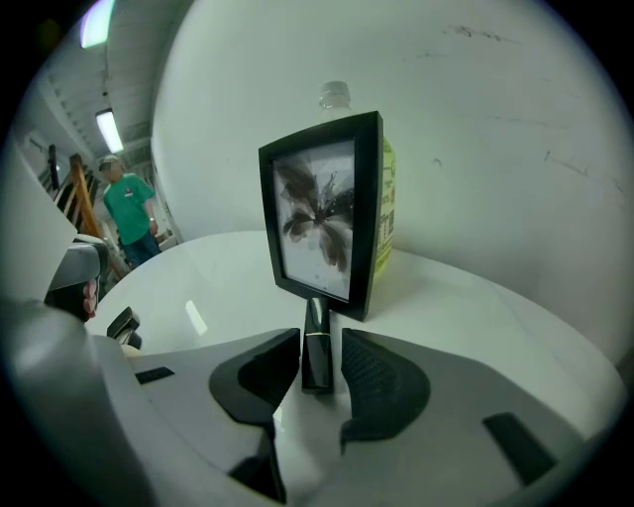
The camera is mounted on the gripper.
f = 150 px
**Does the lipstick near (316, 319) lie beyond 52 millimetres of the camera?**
yes

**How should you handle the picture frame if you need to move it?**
Grip it gently by its frame edges and keep it upright so the front doesn't get scratched.

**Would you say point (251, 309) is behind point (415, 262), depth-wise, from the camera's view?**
no

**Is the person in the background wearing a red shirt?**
No, the person's shirt is green.

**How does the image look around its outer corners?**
Dark, with fisheye distortion

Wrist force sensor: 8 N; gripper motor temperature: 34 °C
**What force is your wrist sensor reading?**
8 N

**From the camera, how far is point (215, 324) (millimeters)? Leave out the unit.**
139

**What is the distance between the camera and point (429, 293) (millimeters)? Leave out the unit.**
137

